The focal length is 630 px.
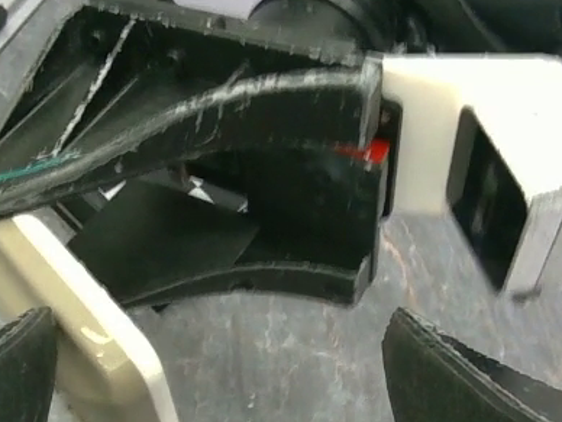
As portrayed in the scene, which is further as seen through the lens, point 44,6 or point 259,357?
point 44,6

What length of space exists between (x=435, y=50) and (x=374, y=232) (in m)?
0.079

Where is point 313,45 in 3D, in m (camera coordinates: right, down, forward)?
(0.008, -0.044, 0.170)

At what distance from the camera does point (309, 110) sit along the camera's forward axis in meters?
0.165

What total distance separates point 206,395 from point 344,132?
309 mm

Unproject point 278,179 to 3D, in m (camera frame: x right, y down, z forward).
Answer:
(-0.001, -0.011, 0.213)

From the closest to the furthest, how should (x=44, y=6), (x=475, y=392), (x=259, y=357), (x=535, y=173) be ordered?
(x=475, y=392)
(x=535, y=173)
(x=259, y=357)
(x=44, y=6)

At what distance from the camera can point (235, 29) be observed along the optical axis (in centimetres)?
17.9

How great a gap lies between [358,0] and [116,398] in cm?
15.9

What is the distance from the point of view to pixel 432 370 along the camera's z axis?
0.373 feet

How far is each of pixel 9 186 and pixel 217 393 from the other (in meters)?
0.304

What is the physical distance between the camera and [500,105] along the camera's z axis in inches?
6.80

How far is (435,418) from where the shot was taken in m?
0.111

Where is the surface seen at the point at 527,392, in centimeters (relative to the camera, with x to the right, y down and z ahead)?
(3.7, 2.7, 9.5)

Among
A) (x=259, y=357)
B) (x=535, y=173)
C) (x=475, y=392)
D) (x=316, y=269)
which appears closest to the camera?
(x=475, y=392)

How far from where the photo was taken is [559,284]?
0.576 ft

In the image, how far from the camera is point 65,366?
0.484 ft

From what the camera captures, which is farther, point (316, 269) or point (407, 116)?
point (316, 269)

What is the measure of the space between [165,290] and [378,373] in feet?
1.141

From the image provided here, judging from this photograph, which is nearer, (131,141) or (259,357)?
(131,141)

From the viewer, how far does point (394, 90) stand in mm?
184

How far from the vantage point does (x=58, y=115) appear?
0.183 m

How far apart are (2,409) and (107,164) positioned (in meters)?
0.079
